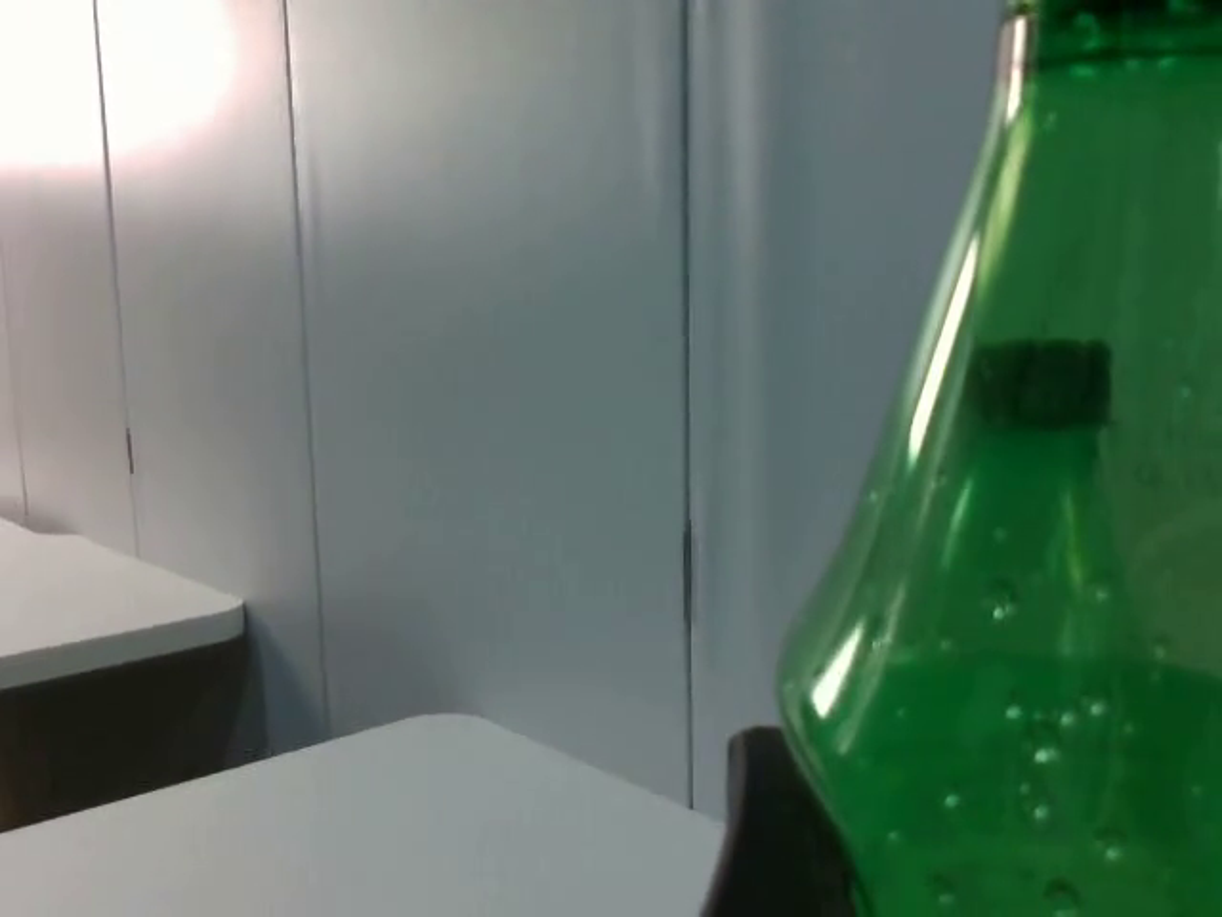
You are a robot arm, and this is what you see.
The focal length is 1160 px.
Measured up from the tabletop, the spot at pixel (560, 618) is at 75mm.
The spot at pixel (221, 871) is 0mm above the tabletop.
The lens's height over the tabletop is 258mm.
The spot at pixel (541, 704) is 21mm above the tabletop.
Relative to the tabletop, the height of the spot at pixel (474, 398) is 193mm.
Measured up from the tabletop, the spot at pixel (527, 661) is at 43mm.
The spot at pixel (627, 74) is 356mm above the tabletop.
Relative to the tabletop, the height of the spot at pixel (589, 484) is 154mm.
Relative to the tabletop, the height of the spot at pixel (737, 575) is 124mm.
